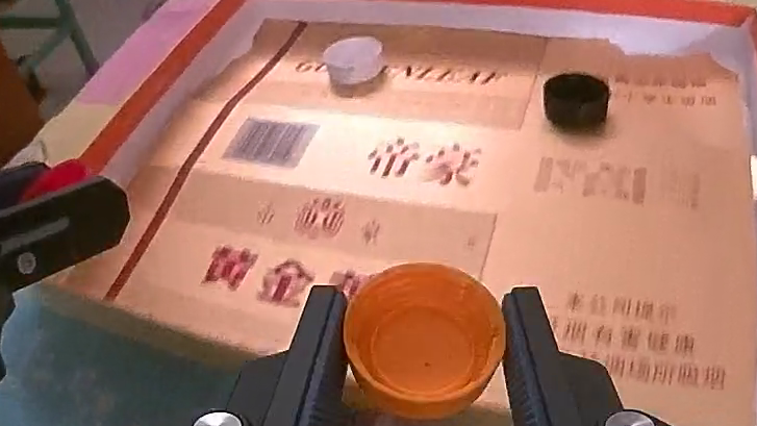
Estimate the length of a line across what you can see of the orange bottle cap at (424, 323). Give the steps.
Real size ≈ 3.0 cm
Edges: (424, 262), (424, 419)
Size in the image = 419 - 262 = 157 px
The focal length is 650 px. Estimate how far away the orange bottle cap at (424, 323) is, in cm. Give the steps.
Depth = focal length * real size / size in the image = 650 * 3.0 / 157 = 12.4 cm
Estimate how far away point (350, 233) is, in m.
0.25
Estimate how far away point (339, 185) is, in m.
0.27
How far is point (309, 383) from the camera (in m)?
0.09
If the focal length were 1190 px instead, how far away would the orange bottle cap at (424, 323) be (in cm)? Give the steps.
Depth = focal length * real size / size in the image = 1190 * 3.0 / 157 = 22.7 cm
